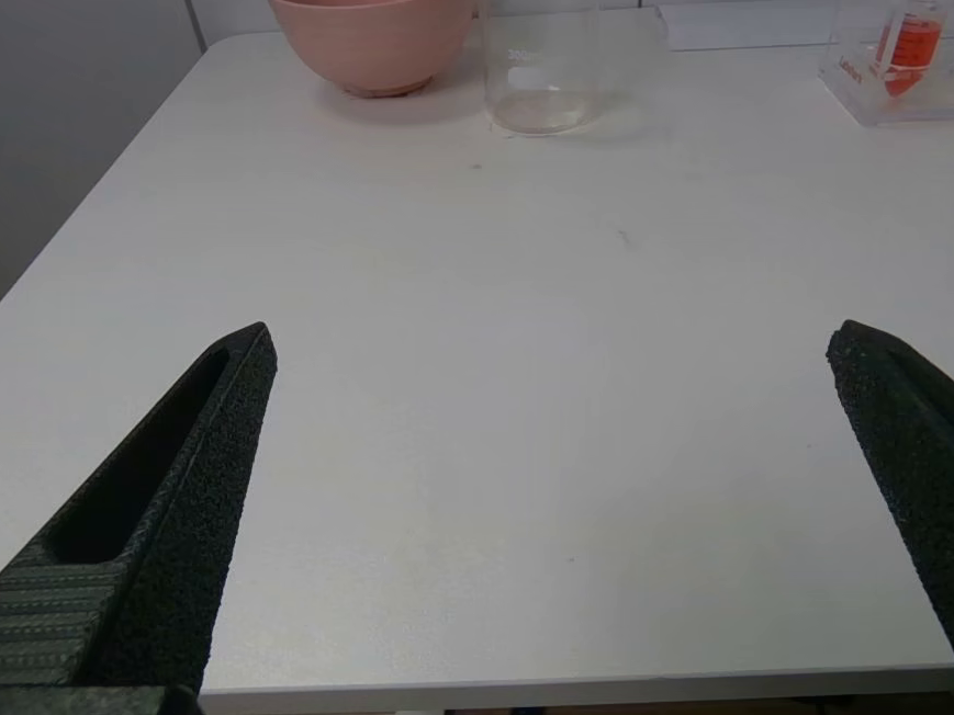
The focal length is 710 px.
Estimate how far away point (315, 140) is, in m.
0.461
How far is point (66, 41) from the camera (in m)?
0.660
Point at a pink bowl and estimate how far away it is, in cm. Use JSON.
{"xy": [373, 26], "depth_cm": 44.7}
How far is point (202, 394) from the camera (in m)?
0.099
